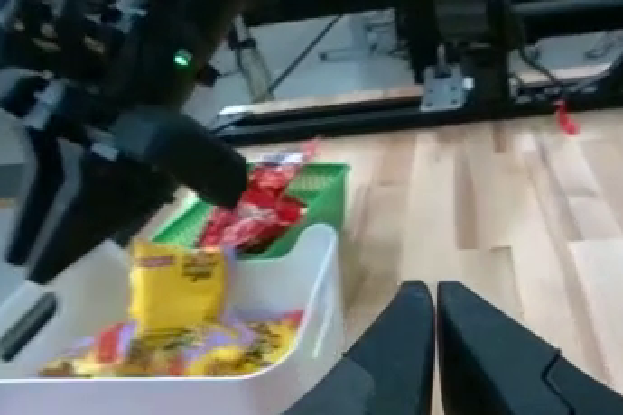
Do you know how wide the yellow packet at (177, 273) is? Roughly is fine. 0.06 m.
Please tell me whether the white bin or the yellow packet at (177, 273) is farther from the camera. The yellow packet.
